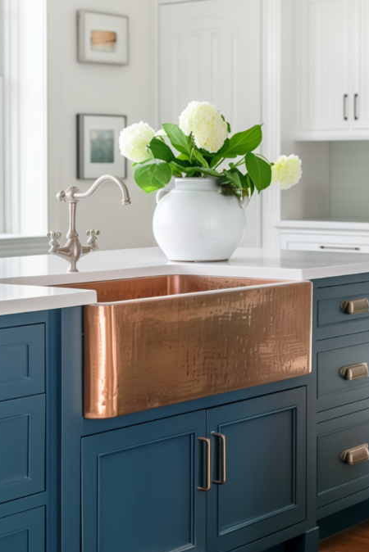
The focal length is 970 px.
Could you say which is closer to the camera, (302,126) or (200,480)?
(200,480)

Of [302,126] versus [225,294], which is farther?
[302,126]

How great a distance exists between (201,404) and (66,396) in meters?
0.47

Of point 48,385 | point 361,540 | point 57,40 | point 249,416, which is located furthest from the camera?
point 57,40

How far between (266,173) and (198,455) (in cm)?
101

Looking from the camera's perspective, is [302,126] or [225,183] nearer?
[225,183]

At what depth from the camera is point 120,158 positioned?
5894mm

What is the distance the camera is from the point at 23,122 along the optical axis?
549 centimetres

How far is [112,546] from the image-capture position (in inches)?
91.9

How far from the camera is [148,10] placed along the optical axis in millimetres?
6012

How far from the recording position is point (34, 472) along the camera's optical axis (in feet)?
7.12

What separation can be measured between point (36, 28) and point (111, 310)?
3517 millimetres

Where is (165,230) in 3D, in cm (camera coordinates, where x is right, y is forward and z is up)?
(-6, 309, 15)

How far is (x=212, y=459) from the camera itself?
2.60 meters

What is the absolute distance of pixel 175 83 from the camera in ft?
19.7

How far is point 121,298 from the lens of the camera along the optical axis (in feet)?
9.48

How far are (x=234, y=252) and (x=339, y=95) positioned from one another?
235 centimetres

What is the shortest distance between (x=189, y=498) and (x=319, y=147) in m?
3.71

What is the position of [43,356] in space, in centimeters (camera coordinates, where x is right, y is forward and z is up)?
(-32, 218, -18)

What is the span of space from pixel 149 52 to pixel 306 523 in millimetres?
3844

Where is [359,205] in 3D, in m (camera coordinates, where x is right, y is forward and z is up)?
(1.07, 5.89, 0.43)

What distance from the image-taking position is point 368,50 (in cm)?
539

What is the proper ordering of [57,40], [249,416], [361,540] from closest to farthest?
[249,416]
[361,540]
[57,40]
